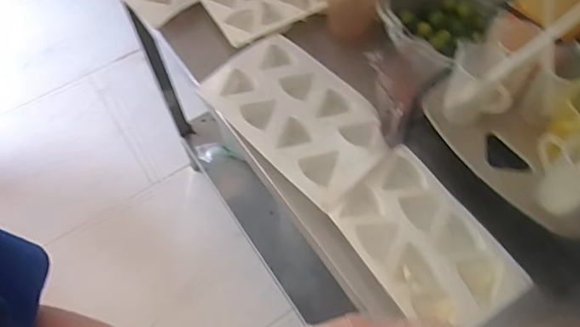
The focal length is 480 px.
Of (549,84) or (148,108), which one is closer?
(549,84)

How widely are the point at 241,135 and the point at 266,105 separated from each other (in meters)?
0.066

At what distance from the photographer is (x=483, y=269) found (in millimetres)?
554

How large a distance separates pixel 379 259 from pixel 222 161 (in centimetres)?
81.5

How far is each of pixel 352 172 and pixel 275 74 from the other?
0.207 m

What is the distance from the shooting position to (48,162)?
164.3cm

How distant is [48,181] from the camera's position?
1.583 metres

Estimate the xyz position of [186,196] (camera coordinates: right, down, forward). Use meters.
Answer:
(-0.330, 0.106, 1.535)

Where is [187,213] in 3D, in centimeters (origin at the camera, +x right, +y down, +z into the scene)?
(-32.3, 15.8, 151.6)

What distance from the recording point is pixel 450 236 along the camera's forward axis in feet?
1.888

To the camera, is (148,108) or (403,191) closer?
(403,191)

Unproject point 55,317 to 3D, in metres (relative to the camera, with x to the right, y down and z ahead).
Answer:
(-0.170, 0.111, 0.349)

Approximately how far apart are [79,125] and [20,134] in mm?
207

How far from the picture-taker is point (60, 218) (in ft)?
4.826

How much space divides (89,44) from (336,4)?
1.476 meters

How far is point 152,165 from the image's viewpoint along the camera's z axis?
1.571 meters

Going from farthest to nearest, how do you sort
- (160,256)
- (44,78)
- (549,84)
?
(44,78) > (160,256) > (549,84)

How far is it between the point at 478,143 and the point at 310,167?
0.209 metres

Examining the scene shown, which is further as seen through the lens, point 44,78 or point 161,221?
point 44,78

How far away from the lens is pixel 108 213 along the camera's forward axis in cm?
148.0

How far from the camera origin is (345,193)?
1.986 ft

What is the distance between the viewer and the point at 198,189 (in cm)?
154.5

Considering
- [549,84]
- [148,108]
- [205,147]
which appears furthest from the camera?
[148,108]
